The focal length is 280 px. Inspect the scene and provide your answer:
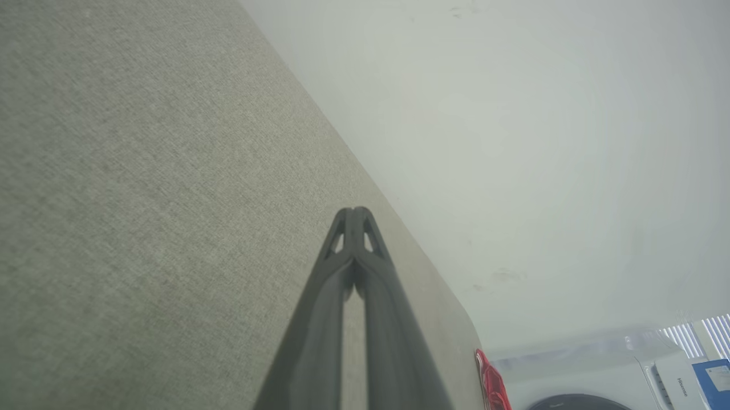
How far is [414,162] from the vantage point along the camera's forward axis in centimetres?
67.2

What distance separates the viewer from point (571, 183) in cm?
66.0

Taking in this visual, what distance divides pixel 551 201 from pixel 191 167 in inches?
30.66

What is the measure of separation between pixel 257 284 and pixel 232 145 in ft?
0.369

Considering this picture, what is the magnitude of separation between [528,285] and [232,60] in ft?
3.196

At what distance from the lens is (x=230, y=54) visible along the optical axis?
0.274m

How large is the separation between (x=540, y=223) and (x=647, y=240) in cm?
30.3

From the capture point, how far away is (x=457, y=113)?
1.960 ft

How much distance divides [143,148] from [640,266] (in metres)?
1.143

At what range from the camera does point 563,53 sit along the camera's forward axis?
1.682 ft

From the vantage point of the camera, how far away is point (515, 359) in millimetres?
1109

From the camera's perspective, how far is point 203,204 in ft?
0.606

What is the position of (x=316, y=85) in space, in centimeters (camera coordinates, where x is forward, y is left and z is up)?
(59.3, 10.1, 23.6)

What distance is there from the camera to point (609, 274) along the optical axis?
0.803 meters

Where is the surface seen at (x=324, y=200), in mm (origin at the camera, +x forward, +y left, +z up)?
(305, 43, -5)

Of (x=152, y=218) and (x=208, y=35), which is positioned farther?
(x=208, y=35)

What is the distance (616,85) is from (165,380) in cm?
78.9

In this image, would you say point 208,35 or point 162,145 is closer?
point 162,145

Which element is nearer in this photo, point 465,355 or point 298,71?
point 465,355

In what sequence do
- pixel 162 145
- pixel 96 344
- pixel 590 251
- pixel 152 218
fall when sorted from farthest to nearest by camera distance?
pixel 590 251
pixel 162 145
pixel 152 218
pixel 96 344

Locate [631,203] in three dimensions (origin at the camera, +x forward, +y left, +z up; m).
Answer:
(0.668, -0.670, -0.020)

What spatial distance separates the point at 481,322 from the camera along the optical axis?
99.9 cm

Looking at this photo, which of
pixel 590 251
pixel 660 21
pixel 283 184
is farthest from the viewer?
pixel 590 251
